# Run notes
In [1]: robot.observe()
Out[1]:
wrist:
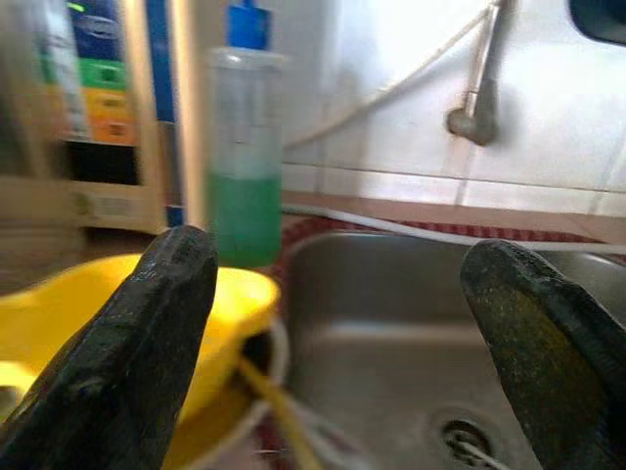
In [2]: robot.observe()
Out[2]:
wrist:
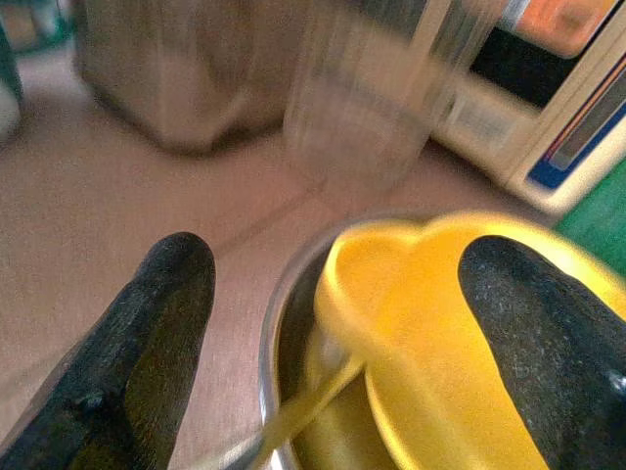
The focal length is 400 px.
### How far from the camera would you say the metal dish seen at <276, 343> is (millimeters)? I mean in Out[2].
132

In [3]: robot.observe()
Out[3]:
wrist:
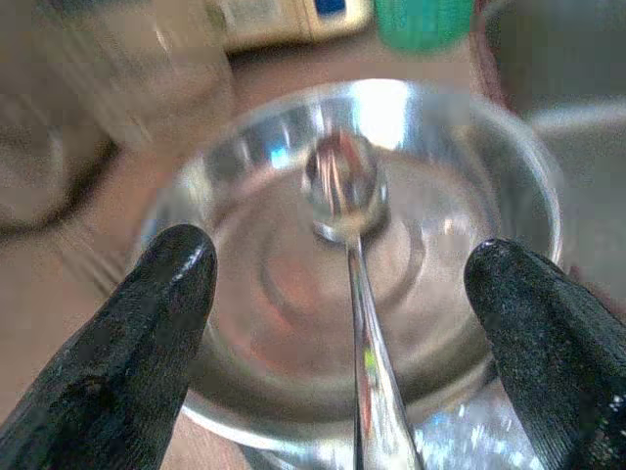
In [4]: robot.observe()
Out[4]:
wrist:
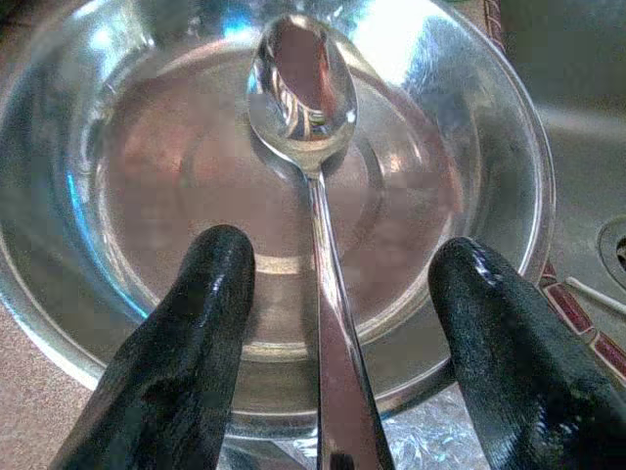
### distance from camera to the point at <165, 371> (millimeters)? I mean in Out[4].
60

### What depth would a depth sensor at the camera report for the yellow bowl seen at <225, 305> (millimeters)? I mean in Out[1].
215

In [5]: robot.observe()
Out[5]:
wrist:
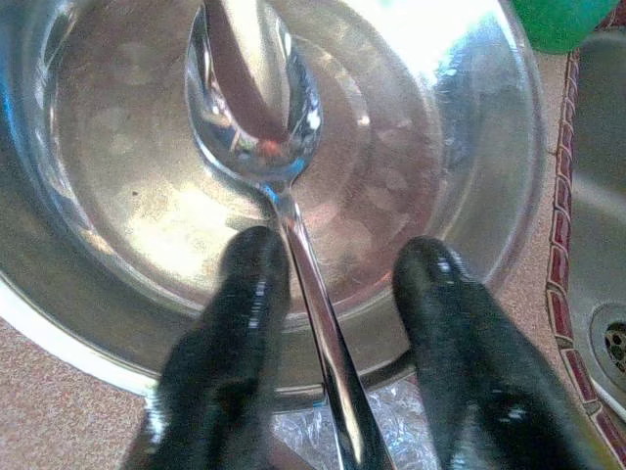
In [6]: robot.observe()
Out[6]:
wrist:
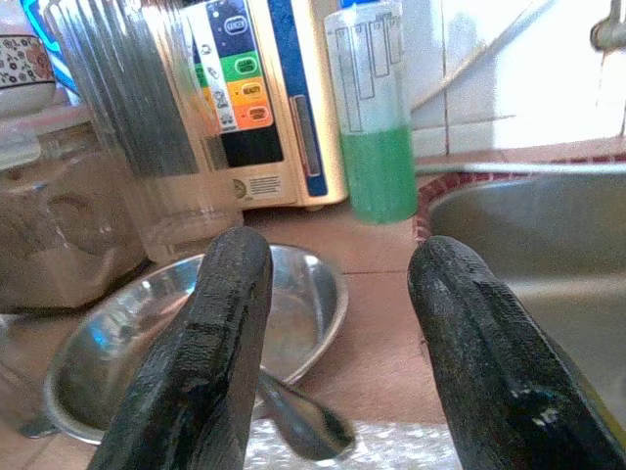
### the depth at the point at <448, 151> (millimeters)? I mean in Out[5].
150

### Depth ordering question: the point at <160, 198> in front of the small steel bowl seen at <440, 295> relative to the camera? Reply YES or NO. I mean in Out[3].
NO

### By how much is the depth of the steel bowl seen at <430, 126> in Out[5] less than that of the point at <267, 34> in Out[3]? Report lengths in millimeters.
103

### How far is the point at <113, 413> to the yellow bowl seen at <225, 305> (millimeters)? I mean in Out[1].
162

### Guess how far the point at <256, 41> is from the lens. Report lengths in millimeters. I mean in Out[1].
280

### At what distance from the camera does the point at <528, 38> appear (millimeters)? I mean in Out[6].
428

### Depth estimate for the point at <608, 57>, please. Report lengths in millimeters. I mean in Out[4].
333

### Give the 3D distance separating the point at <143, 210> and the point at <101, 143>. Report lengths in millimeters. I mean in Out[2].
55

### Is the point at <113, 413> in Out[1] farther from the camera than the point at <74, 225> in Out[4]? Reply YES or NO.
NO

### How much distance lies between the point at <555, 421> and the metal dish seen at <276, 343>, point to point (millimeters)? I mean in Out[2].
85

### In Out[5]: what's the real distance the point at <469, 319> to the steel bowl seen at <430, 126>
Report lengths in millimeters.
105

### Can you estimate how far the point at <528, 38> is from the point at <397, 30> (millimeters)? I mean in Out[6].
227

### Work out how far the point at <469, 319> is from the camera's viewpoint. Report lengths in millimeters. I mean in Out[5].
70

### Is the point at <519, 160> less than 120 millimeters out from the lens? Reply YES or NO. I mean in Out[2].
NO

